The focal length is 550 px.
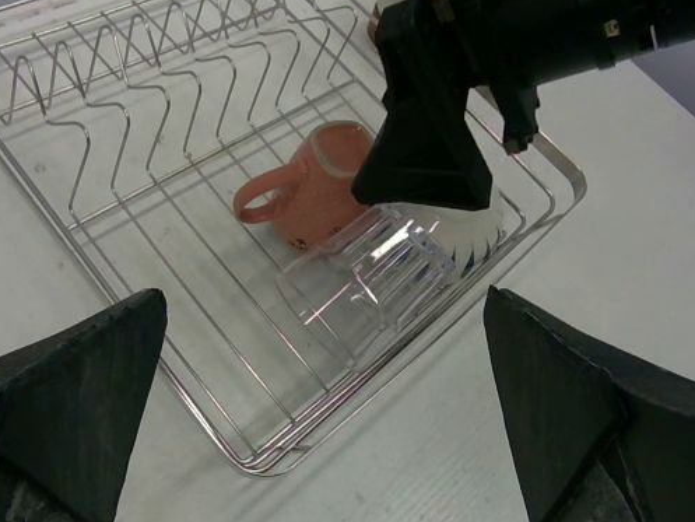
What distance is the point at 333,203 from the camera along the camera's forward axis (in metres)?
0.344

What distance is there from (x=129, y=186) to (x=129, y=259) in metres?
0.061

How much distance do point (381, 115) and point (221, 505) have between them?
35.1 centimetres

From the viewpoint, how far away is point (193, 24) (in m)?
0.496

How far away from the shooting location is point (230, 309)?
0.391 m

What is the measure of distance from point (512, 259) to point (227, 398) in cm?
26.8

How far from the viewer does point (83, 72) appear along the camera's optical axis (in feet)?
1.457

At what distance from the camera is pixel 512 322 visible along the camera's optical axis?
12.9 cm

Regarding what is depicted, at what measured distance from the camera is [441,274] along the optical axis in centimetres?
34.2

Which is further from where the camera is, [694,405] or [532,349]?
[532,349]

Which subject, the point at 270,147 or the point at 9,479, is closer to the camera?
the point at 9,479

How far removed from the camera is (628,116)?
2.000 feet

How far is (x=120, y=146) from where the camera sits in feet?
1.389

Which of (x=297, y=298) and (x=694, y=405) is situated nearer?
(x=694, y=405)

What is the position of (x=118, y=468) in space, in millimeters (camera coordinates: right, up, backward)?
(-52, -47, -124)

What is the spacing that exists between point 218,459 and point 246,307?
10.4 cm

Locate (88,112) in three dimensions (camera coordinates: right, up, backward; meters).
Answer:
(-0.207, 0.119, -0.431)

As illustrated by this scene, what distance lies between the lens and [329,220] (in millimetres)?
355

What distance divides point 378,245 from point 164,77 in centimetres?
26.6

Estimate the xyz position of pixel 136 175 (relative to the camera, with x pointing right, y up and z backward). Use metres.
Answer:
(-0.163, 0.066, -0.418)

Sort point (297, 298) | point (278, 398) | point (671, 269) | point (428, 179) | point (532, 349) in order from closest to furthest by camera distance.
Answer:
1. point (532, 349)
2. point (428, 179)
3. point (278, 398)
4. point (297, 298)
5. point (671, 269)

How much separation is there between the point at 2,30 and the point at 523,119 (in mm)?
437

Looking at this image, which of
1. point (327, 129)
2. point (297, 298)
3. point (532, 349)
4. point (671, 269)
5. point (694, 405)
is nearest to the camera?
point (694, 405)
